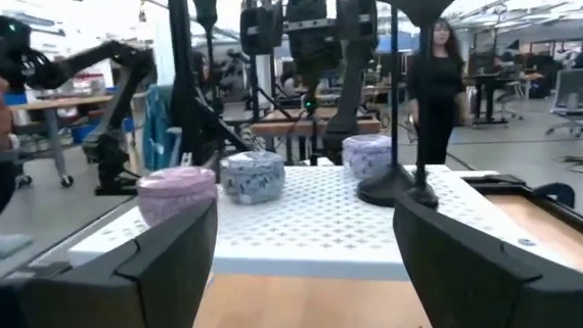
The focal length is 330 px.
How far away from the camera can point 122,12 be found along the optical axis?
4.57 metres

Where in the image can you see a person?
(434, 77)

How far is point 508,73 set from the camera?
5132 millimetres

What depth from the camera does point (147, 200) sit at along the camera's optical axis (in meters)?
0.24

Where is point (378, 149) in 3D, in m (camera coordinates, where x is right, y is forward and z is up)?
(0.090, 0.348, 0.015)

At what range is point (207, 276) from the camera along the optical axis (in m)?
0.10

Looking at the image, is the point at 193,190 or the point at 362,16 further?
the point at 362,16

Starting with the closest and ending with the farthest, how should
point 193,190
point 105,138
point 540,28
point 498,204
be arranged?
point 193,190
point 498,204
point 105,138
point 540,28

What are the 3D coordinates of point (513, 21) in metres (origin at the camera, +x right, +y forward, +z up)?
(3.280, 4.932, 2.099)

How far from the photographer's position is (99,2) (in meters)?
4.55

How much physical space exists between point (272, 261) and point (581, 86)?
20.288ft

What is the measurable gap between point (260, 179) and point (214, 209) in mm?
192

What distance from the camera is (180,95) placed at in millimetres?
748

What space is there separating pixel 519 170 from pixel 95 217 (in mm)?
4088

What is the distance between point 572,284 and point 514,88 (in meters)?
6.26

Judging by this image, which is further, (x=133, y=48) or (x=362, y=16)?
(x=133, y=48)

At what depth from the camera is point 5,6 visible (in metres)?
4.16

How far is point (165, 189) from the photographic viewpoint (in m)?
0.23
